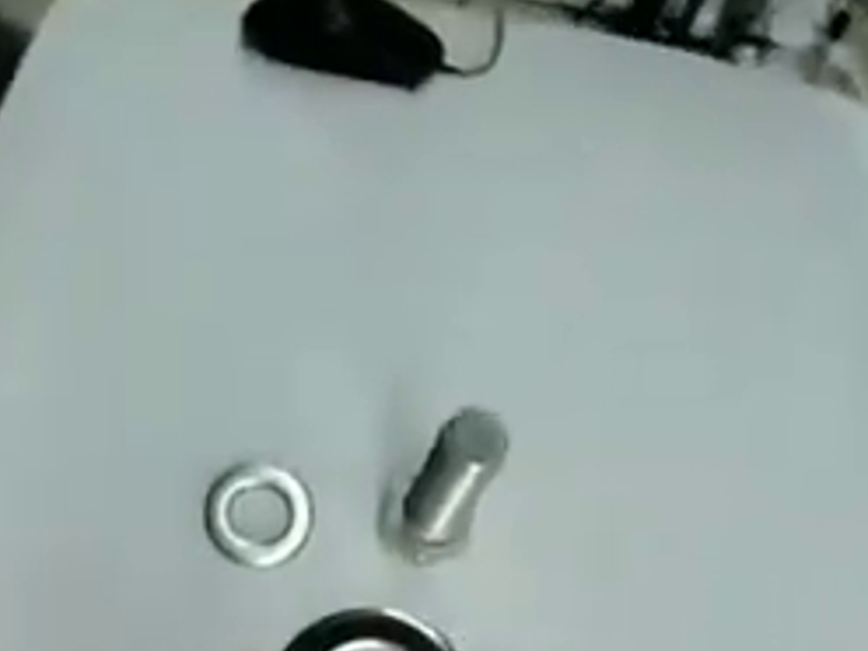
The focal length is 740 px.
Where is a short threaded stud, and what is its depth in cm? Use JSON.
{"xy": [446, 477], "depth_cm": 20.4}
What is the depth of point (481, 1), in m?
1.85
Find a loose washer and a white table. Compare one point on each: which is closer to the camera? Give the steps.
Loose washer: pixel (260, 516), depth: about 24.6 cm
White table: pixel (820, 397), depth: about 30.8 cm
Comparison: 24.6 < 30.8
Answer: loose washer
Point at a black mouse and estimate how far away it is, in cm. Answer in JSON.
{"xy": [341, 33], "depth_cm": 36.7}
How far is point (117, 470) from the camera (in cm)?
24.9
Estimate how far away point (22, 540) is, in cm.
23.0
